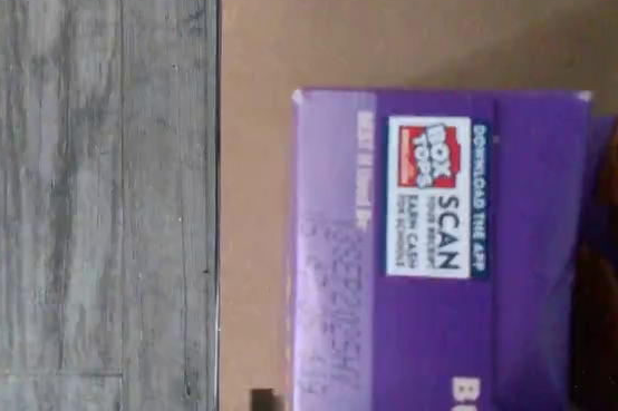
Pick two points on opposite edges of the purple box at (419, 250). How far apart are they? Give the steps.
Real size: about 4.4 cm
Edge pixels: (289, 249), (574, 253)
Size in the image = sqrt((574 - 289)^2 + (253 - 249)^2) = 285 px
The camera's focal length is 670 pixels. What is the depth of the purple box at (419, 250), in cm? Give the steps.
Depth = focal length * real size / size in the image = 670 * 4.4 / 285 = 10.3 cm
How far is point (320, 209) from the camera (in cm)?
10.6
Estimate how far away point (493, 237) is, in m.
0.104
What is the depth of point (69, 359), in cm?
37.9
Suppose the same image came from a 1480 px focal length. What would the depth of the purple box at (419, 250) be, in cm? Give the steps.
Depth = focal length * real size / size in the image = 1480 * 4.4 / 285 = 22.8 cm
